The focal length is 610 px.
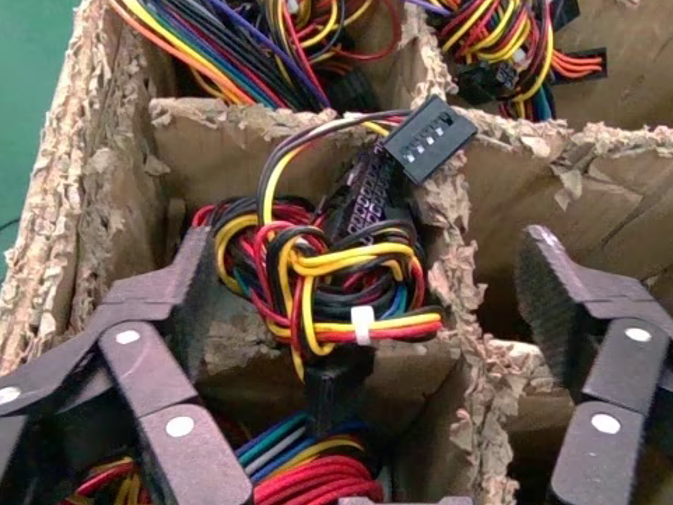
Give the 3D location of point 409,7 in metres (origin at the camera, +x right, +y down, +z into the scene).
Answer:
(0.025, -0.086, 0.210)

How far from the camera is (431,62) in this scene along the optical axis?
19.8 centimetres

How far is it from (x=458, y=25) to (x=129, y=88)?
0.357ft

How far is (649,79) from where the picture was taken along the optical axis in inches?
10.91

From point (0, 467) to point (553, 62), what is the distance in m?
0.22

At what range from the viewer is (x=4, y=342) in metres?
0.13

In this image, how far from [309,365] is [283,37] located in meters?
0.10

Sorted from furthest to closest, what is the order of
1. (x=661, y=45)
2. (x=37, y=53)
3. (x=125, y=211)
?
(x=37, y=53)
(x=661, y=45)
(x=125, y=211)

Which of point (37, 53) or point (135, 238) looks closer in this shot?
point (135, 238)

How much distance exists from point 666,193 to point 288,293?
0.483 feet

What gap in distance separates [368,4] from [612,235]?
133 millimetres

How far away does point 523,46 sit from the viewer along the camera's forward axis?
217 mm

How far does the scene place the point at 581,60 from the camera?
24.2cm

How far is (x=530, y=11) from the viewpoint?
0.21 m

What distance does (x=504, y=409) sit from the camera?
15.1 cm

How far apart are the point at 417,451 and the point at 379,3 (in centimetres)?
16.3

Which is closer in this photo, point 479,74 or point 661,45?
point 479,74

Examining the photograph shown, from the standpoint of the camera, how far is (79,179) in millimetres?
148

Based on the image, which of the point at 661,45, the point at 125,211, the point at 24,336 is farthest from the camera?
the point at 661,45

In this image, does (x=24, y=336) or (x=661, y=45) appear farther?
(x=661, y=45)

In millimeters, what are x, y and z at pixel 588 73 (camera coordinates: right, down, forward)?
(102, -73, 246)

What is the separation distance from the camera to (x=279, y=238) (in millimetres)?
165

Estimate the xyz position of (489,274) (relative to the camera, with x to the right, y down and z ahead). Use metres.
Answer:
(0.066, 0.009, 0.265)
